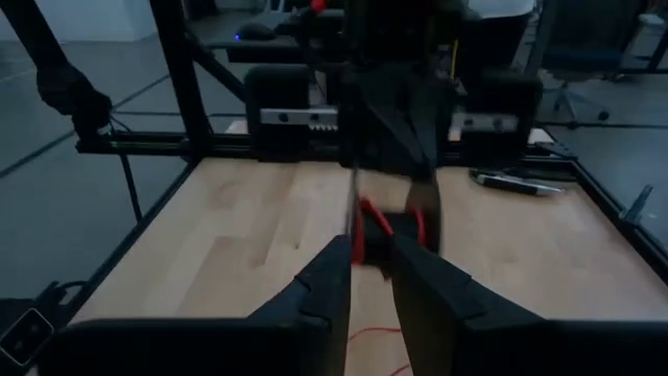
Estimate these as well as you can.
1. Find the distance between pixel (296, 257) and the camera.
47cm
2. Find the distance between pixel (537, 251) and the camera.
47cm
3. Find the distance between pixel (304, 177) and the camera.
64cm
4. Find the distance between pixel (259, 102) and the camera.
22cm
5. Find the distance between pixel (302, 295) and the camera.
6cm
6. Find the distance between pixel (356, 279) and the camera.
44cm
